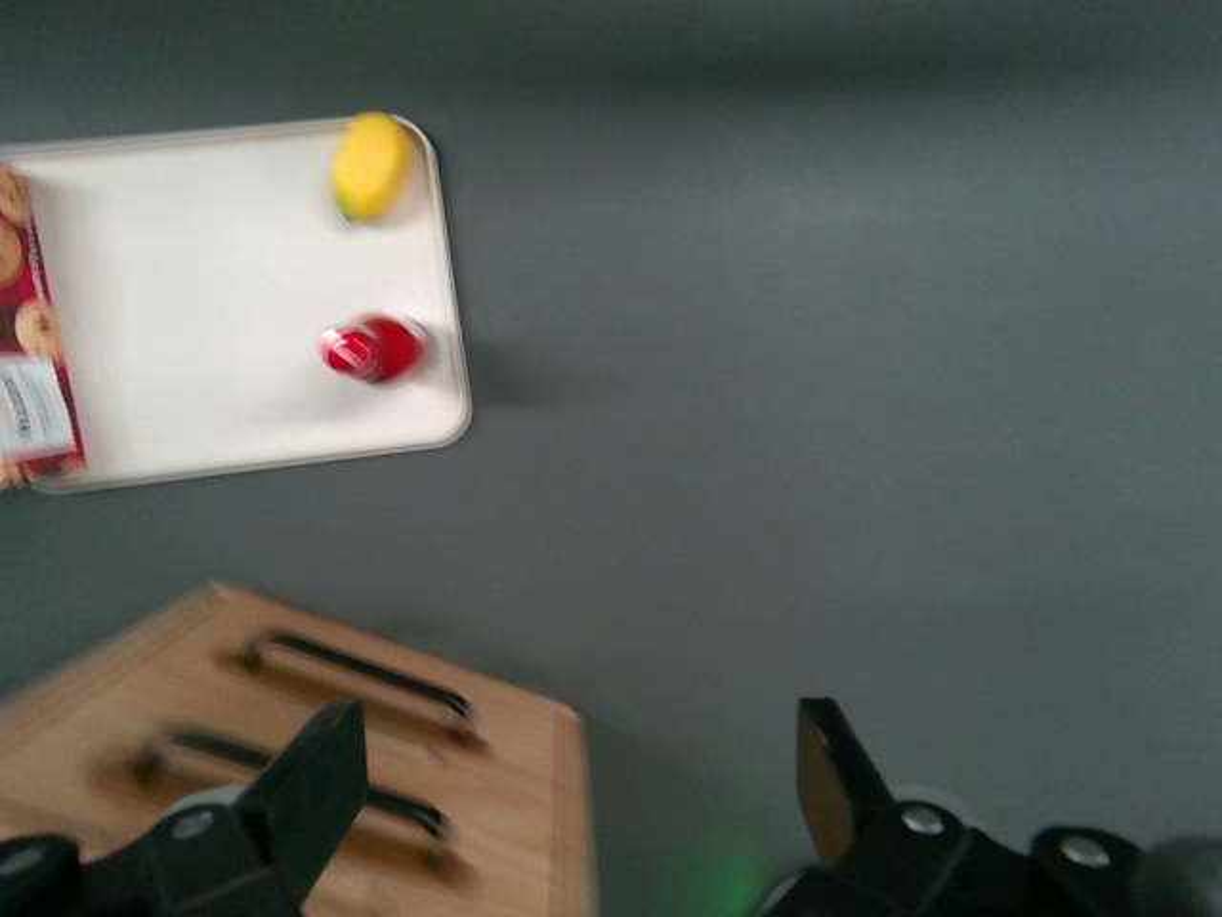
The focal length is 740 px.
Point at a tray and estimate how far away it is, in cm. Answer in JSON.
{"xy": [210, 285], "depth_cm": 59.7}
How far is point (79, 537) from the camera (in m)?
0.616
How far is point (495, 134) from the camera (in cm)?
60.2
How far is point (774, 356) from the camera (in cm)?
64.6
